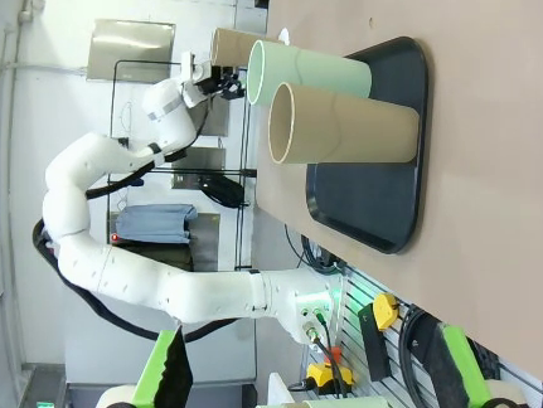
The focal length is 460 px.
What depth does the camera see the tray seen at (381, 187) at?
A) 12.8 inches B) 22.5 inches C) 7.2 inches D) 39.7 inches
B
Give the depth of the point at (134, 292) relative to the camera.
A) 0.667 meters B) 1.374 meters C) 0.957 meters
C
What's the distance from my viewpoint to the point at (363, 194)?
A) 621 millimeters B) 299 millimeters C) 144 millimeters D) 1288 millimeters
A
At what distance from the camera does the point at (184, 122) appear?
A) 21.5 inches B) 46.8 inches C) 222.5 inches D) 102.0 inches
B
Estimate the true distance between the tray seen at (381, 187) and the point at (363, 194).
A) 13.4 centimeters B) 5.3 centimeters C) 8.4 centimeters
B
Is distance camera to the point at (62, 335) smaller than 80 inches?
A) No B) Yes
A
